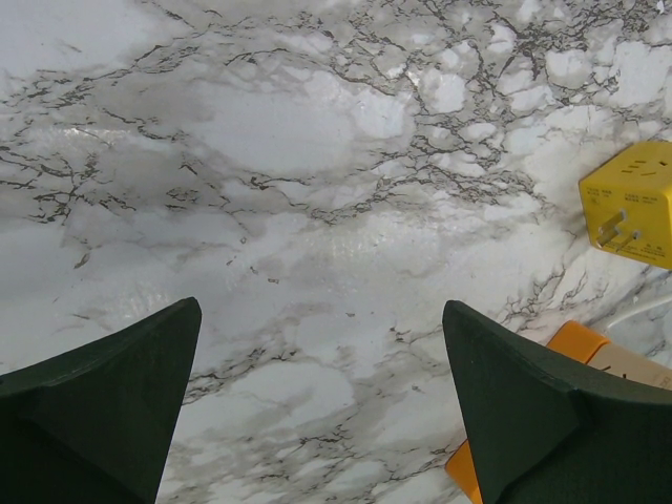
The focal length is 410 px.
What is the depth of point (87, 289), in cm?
19.3
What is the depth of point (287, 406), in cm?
25.4
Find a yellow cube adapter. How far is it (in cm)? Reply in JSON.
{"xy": [626, 194], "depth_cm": 25.9}
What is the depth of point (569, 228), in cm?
29.9
